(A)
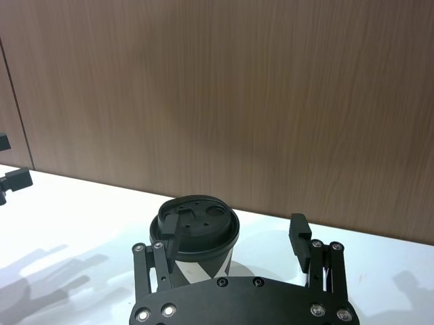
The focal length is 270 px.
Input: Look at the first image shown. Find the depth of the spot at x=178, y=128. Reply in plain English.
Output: It's roughly 45.5 cm from the lens.
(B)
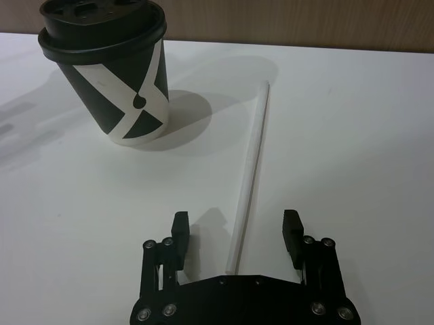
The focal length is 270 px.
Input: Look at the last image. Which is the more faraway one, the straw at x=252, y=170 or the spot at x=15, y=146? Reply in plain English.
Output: The spot at x=15, y=146 is the more distant one.
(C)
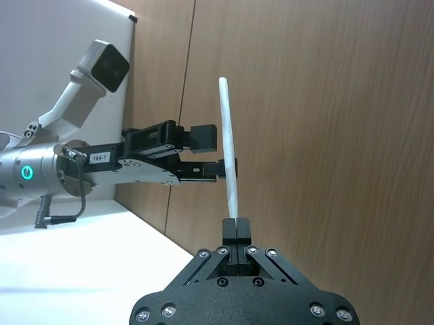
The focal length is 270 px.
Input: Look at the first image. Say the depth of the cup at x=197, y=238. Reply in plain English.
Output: Close to 23.1 cm.
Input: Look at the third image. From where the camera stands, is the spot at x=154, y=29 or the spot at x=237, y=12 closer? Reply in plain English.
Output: The spot at x=237, y=12, by the look of it.
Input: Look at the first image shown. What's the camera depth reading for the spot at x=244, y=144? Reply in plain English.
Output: The camera is 42.6 cm from the spot at x=244, y=144.
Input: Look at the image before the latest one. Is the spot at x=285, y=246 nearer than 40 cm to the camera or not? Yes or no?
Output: yes
